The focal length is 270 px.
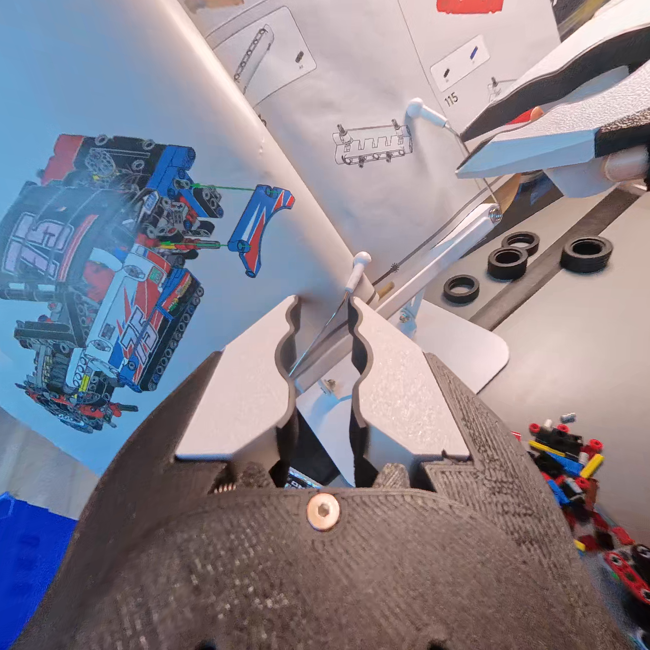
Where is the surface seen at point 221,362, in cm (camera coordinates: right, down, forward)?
(-3.4, 1.2, 9.0)

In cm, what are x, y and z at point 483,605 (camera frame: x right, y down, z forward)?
(2.3, 4.1, 4.0)

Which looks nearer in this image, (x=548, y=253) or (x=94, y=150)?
(x=94, y=150)

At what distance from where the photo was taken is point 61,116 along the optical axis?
108mm

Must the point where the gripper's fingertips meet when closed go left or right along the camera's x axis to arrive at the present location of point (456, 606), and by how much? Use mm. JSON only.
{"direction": "right", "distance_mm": 19}

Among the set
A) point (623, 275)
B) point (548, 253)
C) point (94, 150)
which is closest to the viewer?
point (94, 150)

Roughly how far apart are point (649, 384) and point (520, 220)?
272 millimetres

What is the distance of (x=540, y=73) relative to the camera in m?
0.14

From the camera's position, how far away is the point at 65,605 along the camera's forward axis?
0.04m

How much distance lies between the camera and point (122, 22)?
0.344 feet

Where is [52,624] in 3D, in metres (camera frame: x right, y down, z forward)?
(-0.041, 0.045, 0.041)

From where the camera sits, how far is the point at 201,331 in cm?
14.0

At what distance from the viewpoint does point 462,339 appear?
32.0 centimetres

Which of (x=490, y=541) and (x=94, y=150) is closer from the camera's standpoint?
(x=490, y=541)

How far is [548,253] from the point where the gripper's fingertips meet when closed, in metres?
0.36

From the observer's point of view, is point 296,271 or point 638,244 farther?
point 638,244

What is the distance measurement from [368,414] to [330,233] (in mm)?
107

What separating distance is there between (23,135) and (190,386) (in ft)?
0.41

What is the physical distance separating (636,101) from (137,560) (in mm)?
209

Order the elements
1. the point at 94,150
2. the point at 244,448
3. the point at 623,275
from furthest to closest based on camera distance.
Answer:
1. the point at 623,275
2. the point at 94,150
3. the point at 244,448

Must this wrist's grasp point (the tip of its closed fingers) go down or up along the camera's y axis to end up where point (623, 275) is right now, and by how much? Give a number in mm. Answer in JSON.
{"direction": "up", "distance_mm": 39}

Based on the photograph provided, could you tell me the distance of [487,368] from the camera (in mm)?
288

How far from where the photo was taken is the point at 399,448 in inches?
2.56

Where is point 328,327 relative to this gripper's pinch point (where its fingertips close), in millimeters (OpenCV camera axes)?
(2, 16, 3)

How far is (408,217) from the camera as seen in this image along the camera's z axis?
0.18m

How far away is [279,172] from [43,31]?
0.09m

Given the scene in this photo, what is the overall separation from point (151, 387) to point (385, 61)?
0.23 meters
